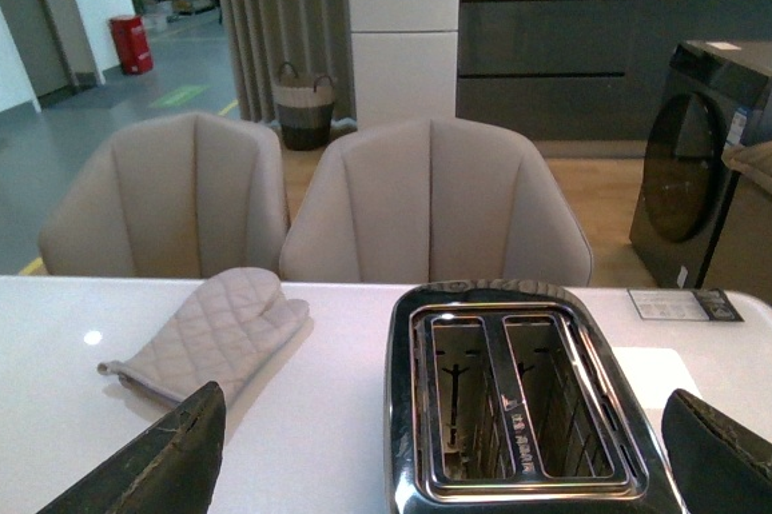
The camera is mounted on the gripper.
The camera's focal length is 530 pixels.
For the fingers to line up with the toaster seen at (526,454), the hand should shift 62 millimeters right.
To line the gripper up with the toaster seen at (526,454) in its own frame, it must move 158 millimeters down.
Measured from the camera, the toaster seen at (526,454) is 292 millimeters away.
